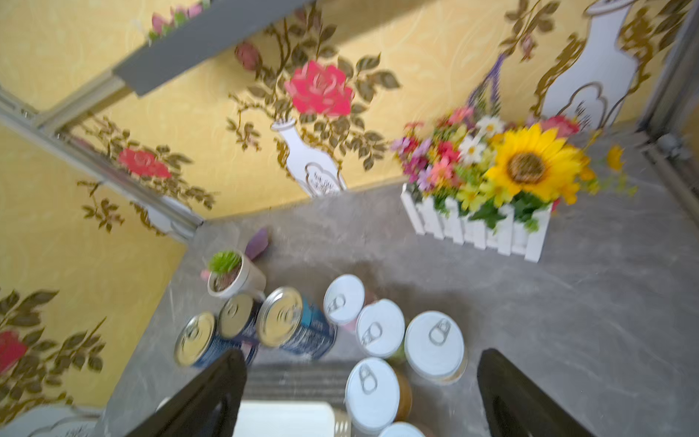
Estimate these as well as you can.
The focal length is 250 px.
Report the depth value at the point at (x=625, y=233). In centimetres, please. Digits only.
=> 35.2
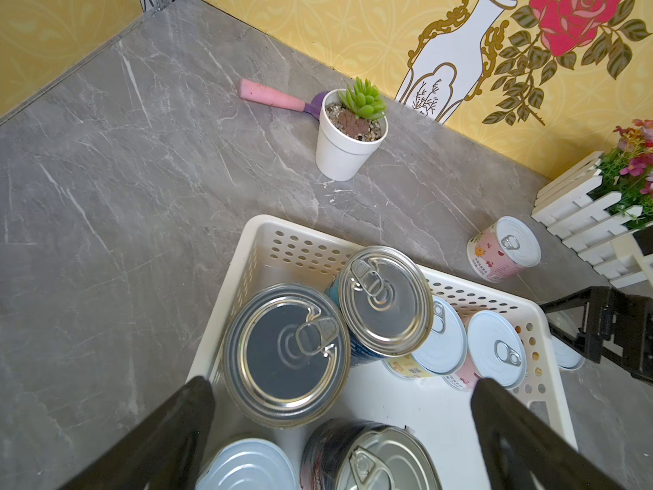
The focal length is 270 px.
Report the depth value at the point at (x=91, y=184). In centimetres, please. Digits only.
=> 30.7
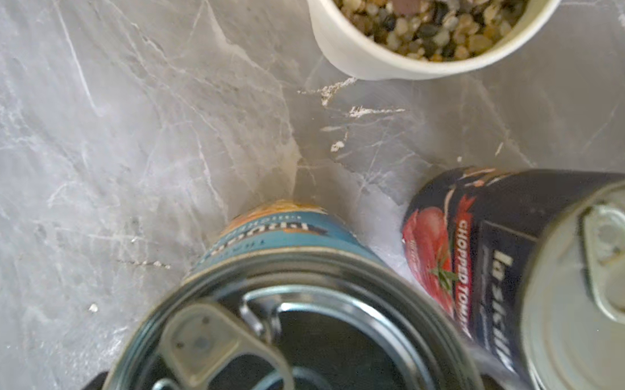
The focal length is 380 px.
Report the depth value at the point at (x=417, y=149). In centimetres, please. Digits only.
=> 21.6
